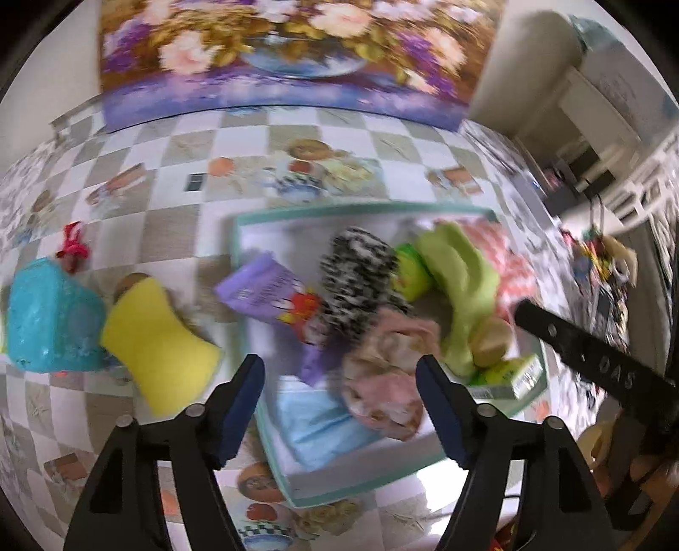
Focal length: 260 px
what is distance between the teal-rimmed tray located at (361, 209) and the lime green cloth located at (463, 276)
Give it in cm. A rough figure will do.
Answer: 11
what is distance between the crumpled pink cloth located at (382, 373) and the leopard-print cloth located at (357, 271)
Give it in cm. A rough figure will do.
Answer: 7
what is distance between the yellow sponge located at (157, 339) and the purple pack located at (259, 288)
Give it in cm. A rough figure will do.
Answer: 9
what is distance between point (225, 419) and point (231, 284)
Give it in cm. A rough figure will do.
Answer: 11
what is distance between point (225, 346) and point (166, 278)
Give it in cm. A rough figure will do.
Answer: 8
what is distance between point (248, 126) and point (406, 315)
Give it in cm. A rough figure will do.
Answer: 29
